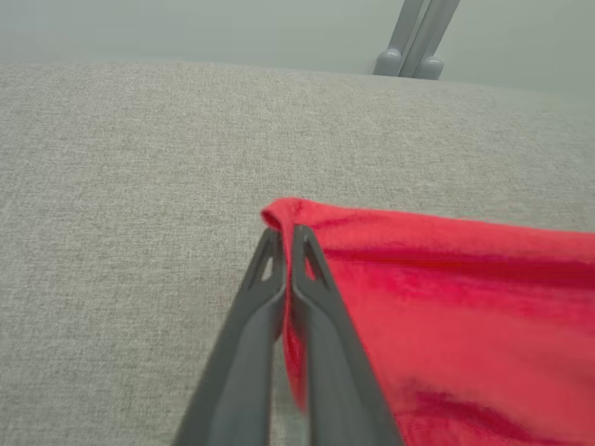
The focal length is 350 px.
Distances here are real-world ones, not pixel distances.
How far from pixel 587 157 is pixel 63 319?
0.33 m

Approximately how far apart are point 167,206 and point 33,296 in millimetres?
68

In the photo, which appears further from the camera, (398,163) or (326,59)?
(326,59)

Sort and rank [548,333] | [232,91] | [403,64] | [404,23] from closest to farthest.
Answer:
1. [548,333]
2. [232,91]
3. [404,23]
4. [403,64]

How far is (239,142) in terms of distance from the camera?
20.5 centimetres

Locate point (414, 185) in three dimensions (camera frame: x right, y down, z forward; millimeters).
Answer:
(66, -22, 203)

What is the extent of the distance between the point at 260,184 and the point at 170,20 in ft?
1.47

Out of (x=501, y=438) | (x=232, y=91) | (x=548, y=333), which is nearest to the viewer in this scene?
(x=501, y=438)

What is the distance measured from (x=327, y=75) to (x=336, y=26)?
0.32 meters

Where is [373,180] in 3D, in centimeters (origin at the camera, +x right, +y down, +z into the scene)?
(4.3, -2.4, 20.0)

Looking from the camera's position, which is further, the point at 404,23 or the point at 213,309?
the point at 404,23

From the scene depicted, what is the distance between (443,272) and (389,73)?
533 mm

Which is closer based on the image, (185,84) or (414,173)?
(414,173)

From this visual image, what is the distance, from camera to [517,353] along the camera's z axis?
13.9 cm

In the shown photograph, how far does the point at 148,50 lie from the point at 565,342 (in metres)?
0.60

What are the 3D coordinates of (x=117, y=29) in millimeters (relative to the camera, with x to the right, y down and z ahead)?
(-266, -289, 497)

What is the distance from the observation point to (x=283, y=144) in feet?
0.69

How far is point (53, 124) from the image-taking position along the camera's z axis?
19.8 cm

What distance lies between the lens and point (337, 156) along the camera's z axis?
209 mm

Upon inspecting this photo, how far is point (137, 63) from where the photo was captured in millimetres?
257

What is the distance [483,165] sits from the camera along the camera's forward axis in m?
0.22

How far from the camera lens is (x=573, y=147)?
0.26 meters

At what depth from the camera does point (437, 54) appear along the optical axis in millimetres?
579
